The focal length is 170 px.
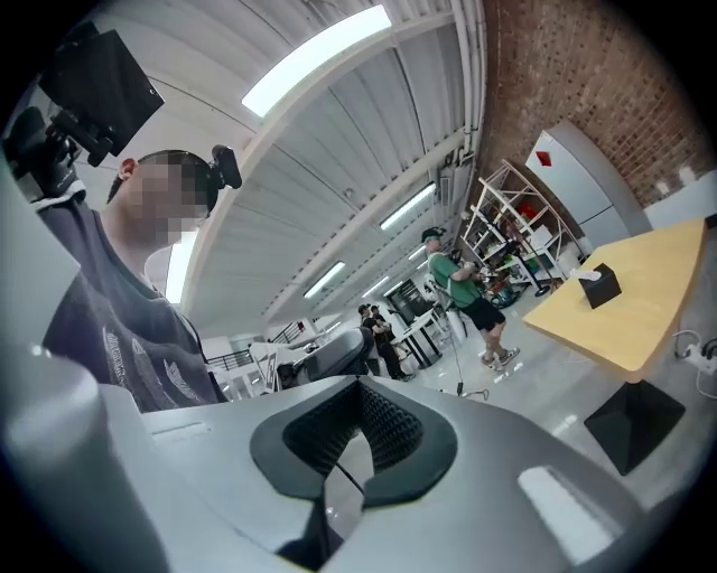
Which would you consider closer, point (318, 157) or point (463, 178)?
point (318, 157)

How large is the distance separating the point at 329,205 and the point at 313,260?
1.15 metres

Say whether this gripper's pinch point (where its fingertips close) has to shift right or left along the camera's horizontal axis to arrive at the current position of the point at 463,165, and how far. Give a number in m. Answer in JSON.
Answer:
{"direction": "right", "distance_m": 1.892}

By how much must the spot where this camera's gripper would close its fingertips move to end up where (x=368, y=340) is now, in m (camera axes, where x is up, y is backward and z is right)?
(0.001, -0.057, 0.017)

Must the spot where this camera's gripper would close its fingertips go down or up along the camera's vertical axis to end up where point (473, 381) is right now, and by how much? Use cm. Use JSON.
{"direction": "down", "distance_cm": 101.4}

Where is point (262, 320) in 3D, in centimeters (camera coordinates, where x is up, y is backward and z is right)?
(-77.2, -375.2, -230.4)

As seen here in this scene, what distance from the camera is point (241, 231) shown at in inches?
68.42

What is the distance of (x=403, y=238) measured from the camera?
14.521 feet

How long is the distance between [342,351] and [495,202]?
4059 mm

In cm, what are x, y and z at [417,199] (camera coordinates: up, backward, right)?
(149.1, -256.8, 98.7)

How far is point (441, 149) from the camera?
2.09 meters

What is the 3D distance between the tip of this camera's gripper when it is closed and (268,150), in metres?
1.88

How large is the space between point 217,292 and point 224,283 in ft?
0.78

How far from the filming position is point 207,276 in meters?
1.91

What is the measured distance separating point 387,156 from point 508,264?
129.95 inches

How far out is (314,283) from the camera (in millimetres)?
3549

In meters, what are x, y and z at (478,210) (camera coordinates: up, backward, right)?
(1.358, -2.445, 2.102)

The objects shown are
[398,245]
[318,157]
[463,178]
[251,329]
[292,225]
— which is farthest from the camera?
[398,245]

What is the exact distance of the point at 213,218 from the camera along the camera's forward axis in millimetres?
1215

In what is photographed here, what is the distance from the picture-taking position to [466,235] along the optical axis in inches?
156.67

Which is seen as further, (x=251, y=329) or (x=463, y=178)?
(x=251, y=329)

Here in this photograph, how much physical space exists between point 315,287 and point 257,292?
1.13m

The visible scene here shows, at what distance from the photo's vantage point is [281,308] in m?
3.66

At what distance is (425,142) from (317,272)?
2916 millimetres

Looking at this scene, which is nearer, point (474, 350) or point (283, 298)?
point (474, 350)

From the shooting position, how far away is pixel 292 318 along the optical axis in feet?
14.06

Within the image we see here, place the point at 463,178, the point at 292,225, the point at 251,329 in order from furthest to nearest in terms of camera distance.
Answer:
1. the point at 251,329
2. the point at 463,178
3. the point at 292,225
